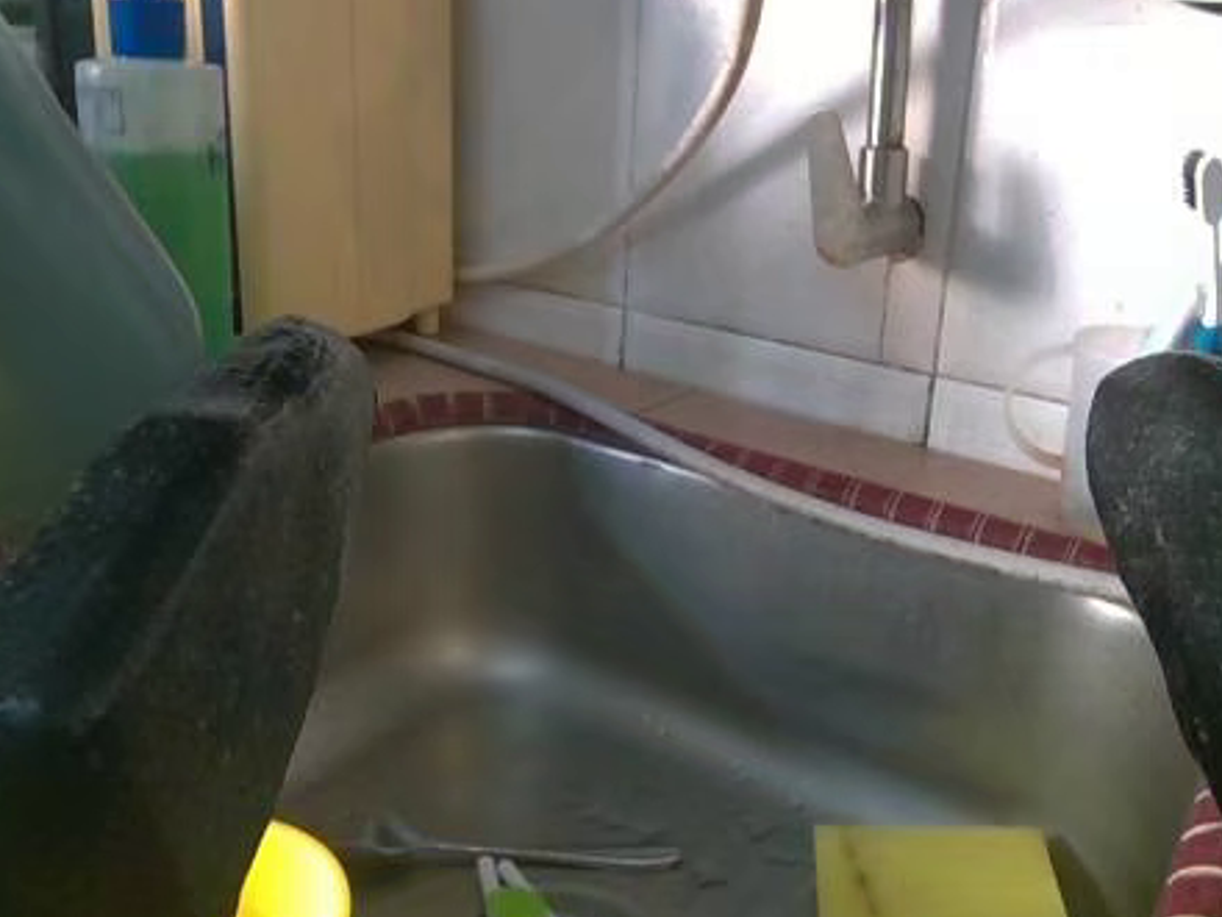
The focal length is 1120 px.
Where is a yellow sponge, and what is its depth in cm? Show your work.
Pixel: (931, 912)
Opposite edges: (820, 914), (1065, 914)
Apparent size = 1065 - 820 = 245 px
Actual size ≈ 9.4 cm
Distance = focal length * actual size / apparent size = 1120 * 9.4 / 245 = 43.0 cm
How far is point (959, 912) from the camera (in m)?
0.43
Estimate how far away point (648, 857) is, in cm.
49.3
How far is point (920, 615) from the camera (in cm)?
48.3
